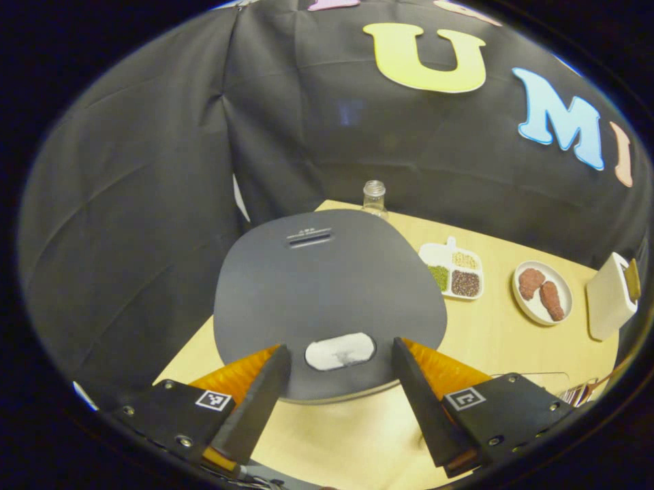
- Say whether the tabletop near x=504, y=340 is located less than 6 inches from the camera that shot this.
- nope
- Say whether pixel x=475, y=227 is located less than 11 inches from the camera that shot this.
- nope
- Say whether pixel x=227, y=150 is located less than 42 inches from the camera that shot this.
- yep
- Say whether pixel x=169, y=213 is located less than 45 inches from the camera that shot this.
- yep
